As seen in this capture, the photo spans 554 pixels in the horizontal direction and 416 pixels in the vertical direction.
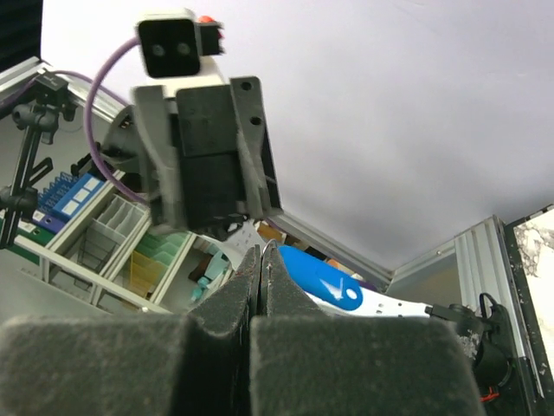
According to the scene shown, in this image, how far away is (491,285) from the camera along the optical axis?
0.595m

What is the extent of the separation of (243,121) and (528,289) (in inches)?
21.93

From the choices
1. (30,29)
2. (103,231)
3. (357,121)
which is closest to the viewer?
(357,121)

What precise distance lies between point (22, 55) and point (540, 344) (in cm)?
398.9

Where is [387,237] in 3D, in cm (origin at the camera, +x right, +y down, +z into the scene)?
(25.1, 6.3, 78.9)

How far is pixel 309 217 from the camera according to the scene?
81.0 centimetres

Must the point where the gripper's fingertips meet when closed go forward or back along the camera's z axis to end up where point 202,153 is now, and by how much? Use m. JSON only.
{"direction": "forward", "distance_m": 0.089}

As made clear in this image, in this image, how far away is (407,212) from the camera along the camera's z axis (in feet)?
2.368

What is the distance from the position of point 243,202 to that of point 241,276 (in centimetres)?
13.9

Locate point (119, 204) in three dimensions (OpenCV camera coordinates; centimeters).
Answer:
(-106.2, -3.8, 224.1)

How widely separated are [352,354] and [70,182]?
2545 millimetres

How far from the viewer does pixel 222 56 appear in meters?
0.585

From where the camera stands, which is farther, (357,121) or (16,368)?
(357,121)

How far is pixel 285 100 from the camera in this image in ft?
1.999

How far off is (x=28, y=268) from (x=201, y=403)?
251.4 cm

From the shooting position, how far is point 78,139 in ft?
8.152

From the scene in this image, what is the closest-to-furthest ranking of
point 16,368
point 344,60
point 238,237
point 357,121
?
point 16,368, point 238,237, point 344,60, point 357,121

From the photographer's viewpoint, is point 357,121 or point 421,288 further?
point 421,288

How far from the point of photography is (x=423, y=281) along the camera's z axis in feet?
2.501

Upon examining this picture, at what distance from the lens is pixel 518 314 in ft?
1.741

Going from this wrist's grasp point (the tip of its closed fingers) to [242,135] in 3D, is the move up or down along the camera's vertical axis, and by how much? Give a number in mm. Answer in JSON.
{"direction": "up", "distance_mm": 67}

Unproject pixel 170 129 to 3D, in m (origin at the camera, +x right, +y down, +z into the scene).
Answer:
(-0.070, -0.051, 0.217)

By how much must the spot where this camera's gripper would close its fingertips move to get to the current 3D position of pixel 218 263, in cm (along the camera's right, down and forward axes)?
(-41.3, 35.3, 220.0)

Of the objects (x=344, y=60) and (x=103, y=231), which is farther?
(x=103, y=231)

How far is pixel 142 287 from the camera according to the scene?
2.035 m

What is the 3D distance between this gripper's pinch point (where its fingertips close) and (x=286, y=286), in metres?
0.053

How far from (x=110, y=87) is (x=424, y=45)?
23.32 inches
